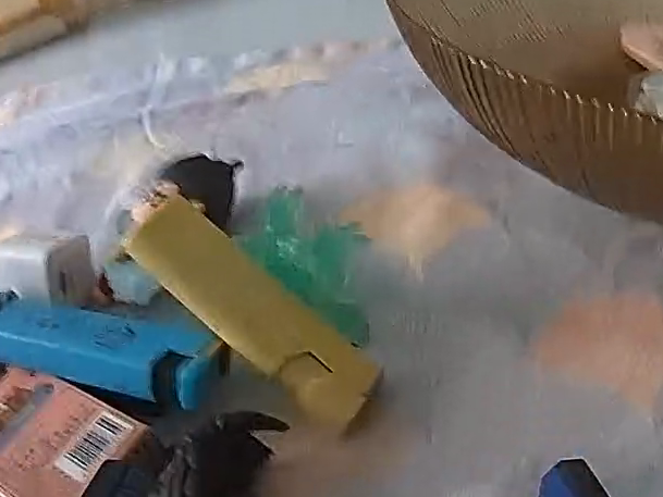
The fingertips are 3.5cm off the work surface.
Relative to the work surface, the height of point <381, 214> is 0.0cm.
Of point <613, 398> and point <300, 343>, point <300, 343> is higher.
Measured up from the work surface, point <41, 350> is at 2.6cm.
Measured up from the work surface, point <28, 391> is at 1.8cm.
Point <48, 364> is 2.2cm above the work surface.
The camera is 15.0cm above the work surface.
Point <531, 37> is 1.8cm above the work surface.
